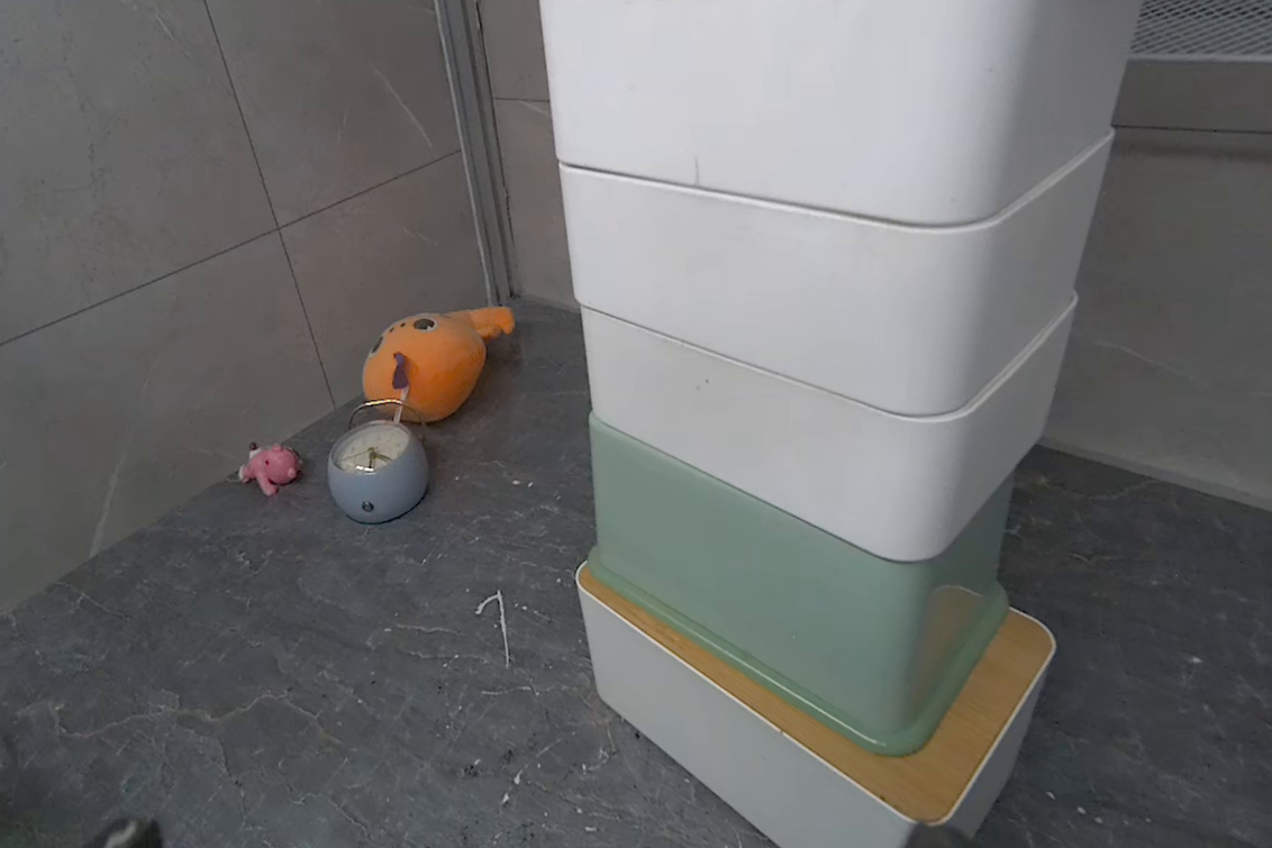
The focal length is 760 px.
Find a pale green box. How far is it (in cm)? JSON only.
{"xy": [777, 613], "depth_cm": 33.9}
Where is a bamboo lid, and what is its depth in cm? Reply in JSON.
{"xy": [977, 731], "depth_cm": 32.8}
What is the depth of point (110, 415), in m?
0.734
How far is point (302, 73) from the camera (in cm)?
78.5
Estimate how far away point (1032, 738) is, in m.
0.420
